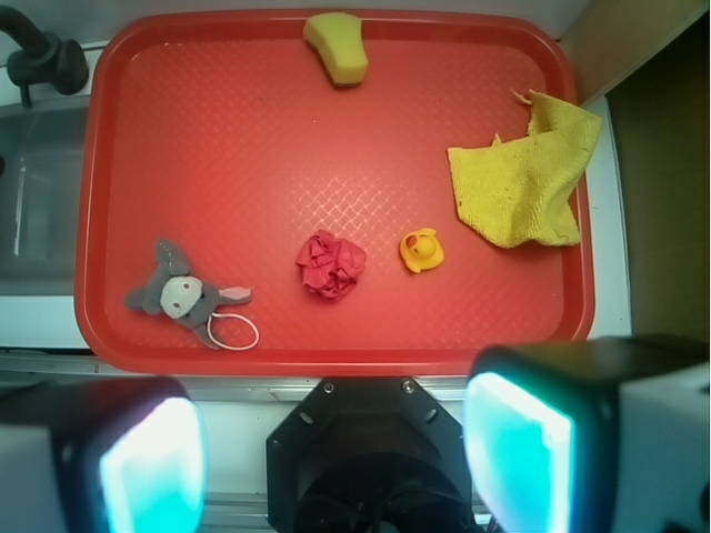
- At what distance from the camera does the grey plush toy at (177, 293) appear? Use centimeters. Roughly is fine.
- 28 cm.
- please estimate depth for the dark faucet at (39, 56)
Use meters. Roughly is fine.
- 0.28 m.
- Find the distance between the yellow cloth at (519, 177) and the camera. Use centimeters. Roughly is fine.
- 30 cm.
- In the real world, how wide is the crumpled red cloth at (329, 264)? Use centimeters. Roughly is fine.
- 5 cm.
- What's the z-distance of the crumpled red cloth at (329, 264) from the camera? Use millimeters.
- 266 mm.
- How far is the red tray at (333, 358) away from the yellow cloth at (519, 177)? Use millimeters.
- 211 mm.
